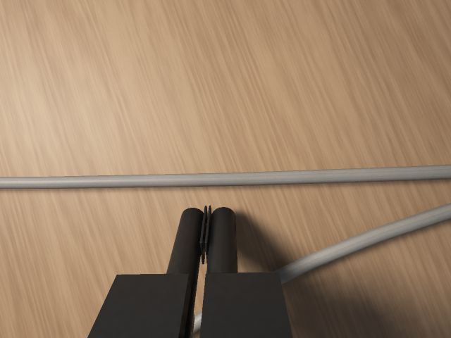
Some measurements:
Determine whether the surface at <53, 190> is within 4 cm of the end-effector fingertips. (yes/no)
No.
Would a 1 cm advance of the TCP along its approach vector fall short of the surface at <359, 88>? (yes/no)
Yes.
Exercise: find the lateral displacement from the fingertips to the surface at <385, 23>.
Right by 7.5 cm.
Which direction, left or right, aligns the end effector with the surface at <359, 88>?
Right.
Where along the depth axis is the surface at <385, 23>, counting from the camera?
Approx. 11.1 cm.
